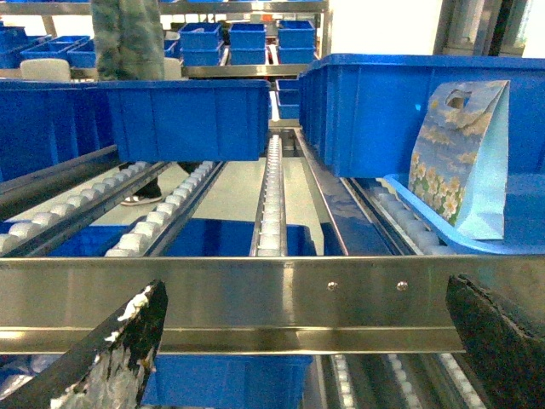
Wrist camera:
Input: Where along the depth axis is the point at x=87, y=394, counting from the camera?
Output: 6.4 cm
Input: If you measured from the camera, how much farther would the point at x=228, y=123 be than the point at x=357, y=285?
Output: 45.0 cm
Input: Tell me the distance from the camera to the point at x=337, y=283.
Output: 27.4 cm
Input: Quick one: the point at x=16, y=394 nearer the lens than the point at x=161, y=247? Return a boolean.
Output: True
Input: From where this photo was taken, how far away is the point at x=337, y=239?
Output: 32.0 cm
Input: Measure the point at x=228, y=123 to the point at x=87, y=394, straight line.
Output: 70.0 cm
